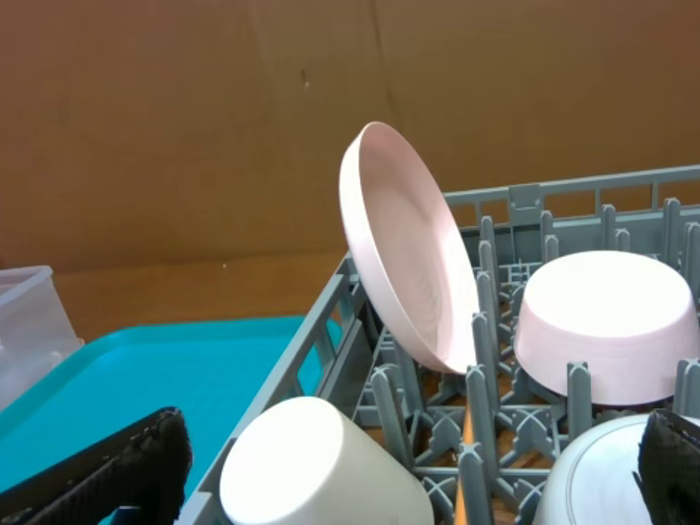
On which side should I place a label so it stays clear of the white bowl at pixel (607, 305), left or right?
Left
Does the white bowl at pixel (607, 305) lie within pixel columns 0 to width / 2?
No
